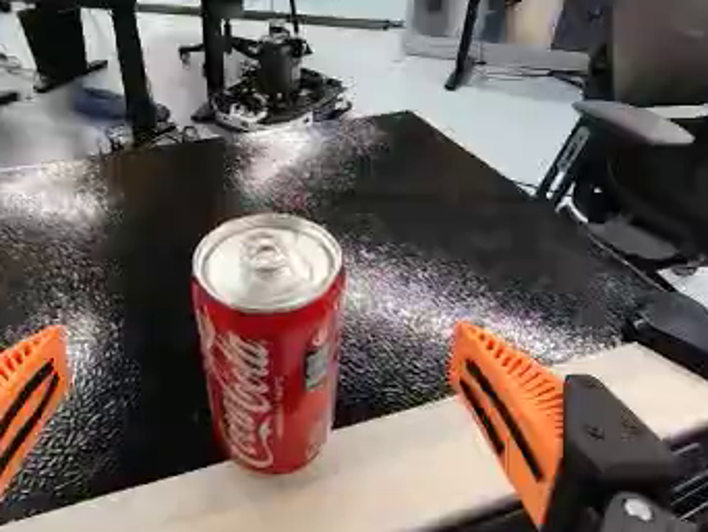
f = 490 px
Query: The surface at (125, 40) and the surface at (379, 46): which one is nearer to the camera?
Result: The surface at (125, 40).
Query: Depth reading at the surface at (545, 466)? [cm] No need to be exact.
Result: 14 cm.
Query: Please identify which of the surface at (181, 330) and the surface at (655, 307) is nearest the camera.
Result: The surface at (181, 330).
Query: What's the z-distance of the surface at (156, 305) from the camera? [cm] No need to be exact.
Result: 29 cm.
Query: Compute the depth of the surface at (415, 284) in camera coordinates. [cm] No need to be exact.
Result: 33 cm.
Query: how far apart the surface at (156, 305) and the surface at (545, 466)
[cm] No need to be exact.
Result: 23 cm.
